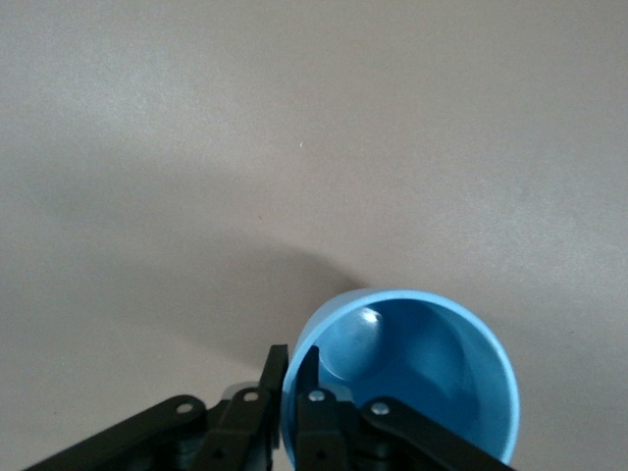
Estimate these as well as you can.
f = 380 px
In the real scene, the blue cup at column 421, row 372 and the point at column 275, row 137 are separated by 14.7 centimeters, point to point.
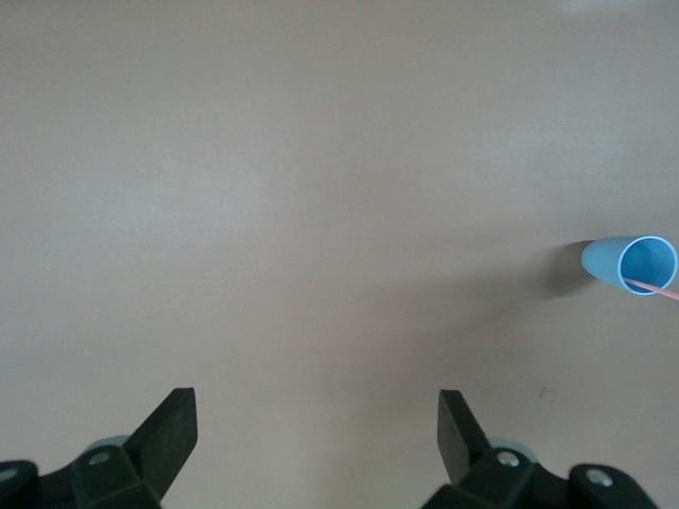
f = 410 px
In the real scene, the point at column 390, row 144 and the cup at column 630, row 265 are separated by 39.9 centimeters, point to point.
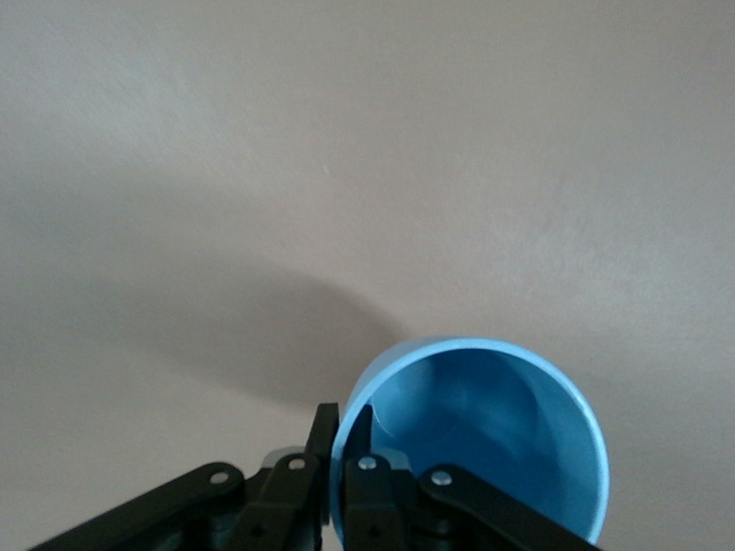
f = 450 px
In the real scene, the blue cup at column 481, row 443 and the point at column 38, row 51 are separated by 30.8 centimeters, point to point.
